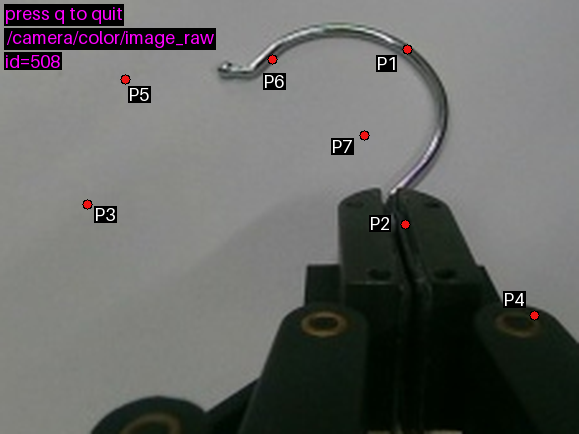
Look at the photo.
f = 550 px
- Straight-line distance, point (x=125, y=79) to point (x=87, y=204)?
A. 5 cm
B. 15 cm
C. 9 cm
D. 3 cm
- D
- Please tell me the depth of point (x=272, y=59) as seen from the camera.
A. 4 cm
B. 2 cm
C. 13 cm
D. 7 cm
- C
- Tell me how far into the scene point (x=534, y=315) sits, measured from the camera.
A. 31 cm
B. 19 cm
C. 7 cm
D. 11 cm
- C
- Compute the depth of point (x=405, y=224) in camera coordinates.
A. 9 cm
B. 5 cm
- A
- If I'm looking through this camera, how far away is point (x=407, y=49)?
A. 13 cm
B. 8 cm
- A
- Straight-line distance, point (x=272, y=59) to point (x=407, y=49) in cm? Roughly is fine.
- 3 cm
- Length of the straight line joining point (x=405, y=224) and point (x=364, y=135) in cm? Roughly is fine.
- 4 cm
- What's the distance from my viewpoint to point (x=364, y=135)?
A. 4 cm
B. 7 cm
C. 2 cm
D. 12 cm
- D
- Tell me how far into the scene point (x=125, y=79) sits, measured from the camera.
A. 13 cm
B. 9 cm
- A
